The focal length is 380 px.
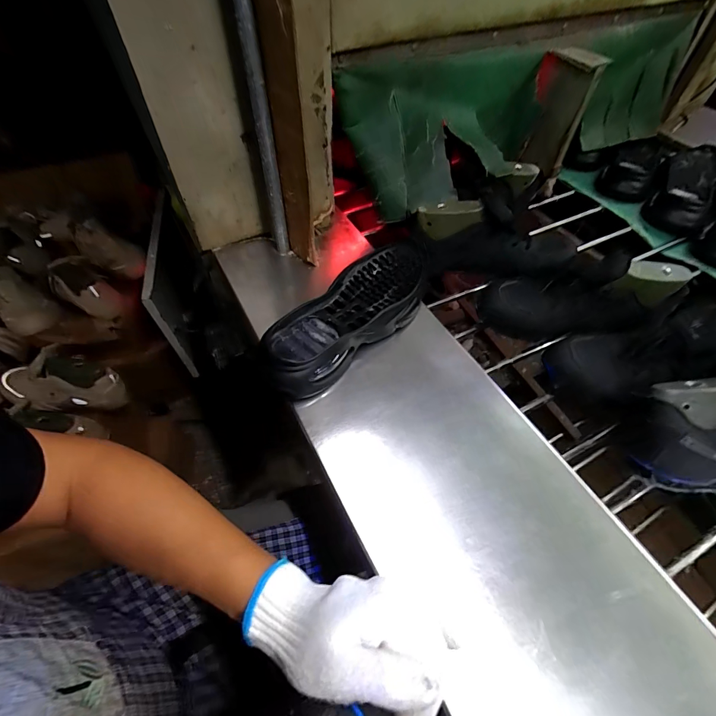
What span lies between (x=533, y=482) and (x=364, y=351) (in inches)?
9.63

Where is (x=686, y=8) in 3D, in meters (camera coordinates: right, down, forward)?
(0.631, -0.671, 0.729)

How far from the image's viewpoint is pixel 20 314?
2.695ft

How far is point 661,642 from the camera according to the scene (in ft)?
1.047

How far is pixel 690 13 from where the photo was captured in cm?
74.2

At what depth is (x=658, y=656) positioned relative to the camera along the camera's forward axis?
1.030 feet

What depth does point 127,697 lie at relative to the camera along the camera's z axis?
0.297 metres

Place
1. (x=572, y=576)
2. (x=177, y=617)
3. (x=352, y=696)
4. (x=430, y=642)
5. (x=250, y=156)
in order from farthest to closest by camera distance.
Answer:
1. (x=250, y=156)
2. (x=177, y=617)
3. (x=572, y=576)
4. (x=430, y=642)
5. (x=352, y=696)

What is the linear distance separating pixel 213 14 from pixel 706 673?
734mm

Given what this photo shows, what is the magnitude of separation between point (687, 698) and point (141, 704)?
1.424 feet

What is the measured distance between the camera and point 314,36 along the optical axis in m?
0.453

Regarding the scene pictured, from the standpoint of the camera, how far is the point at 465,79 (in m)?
0.578

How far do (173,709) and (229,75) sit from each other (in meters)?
0.635

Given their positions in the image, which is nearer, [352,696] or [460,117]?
[352,696]

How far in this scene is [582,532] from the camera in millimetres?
370

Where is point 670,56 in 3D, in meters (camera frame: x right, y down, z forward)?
(0.656, -0.633, 0.797)

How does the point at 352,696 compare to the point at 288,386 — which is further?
the point at 288,386

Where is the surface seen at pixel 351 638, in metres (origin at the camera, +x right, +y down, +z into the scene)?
(-0.005, 0.186, 0.252)

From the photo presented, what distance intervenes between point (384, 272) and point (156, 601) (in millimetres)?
491

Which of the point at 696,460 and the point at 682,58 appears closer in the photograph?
the point at 696,460

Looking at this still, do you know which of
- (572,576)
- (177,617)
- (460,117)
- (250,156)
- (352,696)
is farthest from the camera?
(460,117)

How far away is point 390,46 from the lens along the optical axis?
1.632 ft

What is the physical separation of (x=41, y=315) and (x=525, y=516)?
1.009 meters
